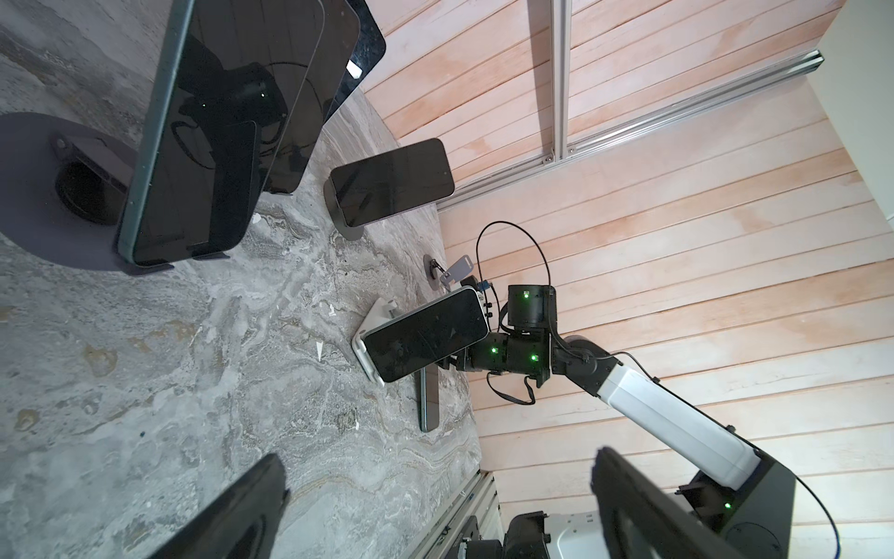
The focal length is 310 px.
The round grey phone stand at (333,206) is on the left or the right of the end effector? Left
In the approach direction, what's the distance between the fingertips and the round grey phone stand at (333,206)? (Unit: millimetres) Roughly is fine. 355 mm
